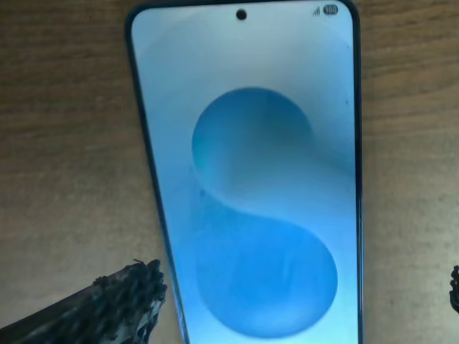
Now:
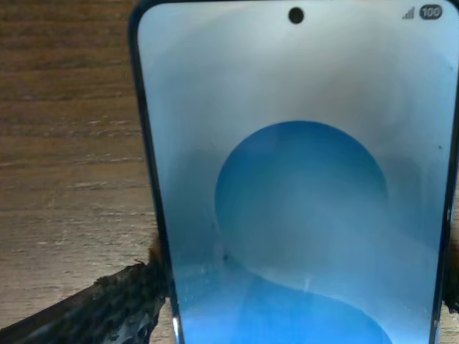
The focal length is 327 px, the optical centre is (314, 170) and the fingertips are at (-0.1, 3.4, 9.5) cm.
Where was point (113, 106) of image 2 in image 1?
[113, 86]
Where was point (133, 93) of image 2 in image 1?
[129, 76]
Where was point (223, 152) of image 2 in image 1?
[198, 113]
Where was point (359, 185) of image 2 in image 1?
[295, 132]
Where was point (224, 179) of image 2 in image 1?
[197, 134]
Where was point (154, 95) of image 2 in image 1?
[146, 78]
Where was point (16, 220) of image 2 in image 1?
[36, 180]
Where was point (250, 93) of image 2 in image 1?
[214, 70]
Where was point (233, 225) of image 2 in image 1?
[205, 167]
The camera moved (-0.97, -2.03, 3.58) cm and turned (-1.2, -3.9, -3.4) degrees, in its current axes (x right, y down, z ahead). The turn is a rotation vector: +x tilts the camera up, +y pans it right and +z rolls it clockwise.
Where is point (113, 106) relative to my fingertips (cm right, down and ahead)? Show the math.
Match in image 1: (113, 86)
Lens distortion: small
Without the rotation = (113, 86) rotated by (1.2, 3.9, 3.4) degrees = (147, 71)
Parallax in y = 71 - 106 = -35 px
Pixels from centre = 71 - 170 = -99 px
Depth = (focal length * move down - pixels from centre * move ahead) / parallax = (327 * (-2.03) - (-99) * 3.58) / (-35) = (-663.81 - (-354.42)) / (-35) = -309.39 / (-35) = 8.8 cm
Right of the camera = (x - centre x) * depth / focal length = (113 - 314) * 8.8 / 327 = -5.4 cm
Down from the camera = (y - centre y) * depth / focal length = (106 - 170) * 8.8 / 327 = -1.7 cm
From the fingertips = (right, down, depth) - fingertips = (-5.4, -1.7, 8.8) - (-0.1, 3.4, 9.5) = (-5.3, -5.1, -0.7) cm
Between the fingers? no
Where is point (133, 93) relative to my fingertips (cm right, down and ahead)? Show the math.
Match in image 1: (129, 76)
Lens distortion: small
Without the rotation = (129, 76) rotated by (1.2, 3.9, 3.4) degrees = (162, 62)
Parallax in y = 62 - 93 = -31 px
Pixels from centre = 62 - 170 = -108 px
Depth = (focal length * move down - pixels from centre * move ahead) / parallax = (327 * (-2.03) - (-108) * 3.58) / (-31) = (-663.81 - (-386.64)) / (-31) = -277.17 / (-31) = 8.9 cm
Right of the camera = (x - centre x) * depth / focal length = (133 - 314) * 8.9 / 327 = -4.9 cm
Down from the camera = (y - centre y) * depth / focal length = (93 - 170) * 8.9 / 327 = -2.1 cm
From the fingertips = (right, down, depth) - fingertips = (-4.9, -2.1, 8.9) - (-0.1, 3.4, 9.5) = (-4.8, -5.5, -0.6) cm
Between the fingers? no
